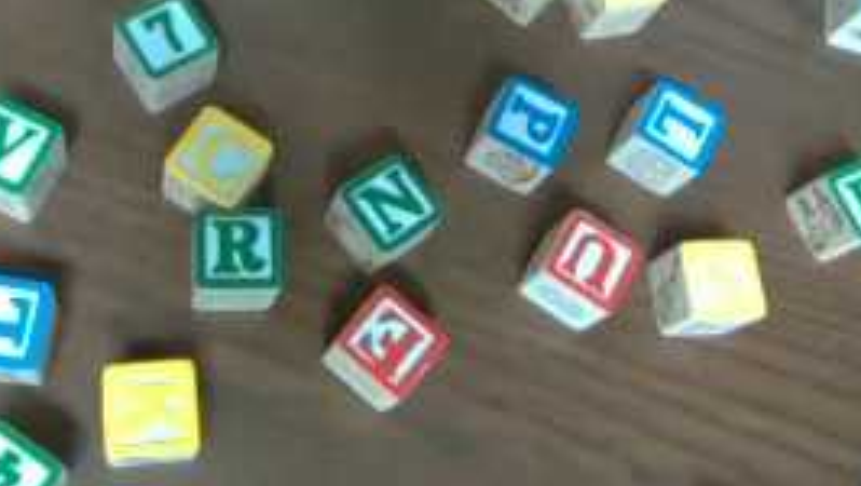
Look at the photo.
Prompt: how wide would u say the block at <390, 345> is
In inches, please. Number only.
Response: 1.2

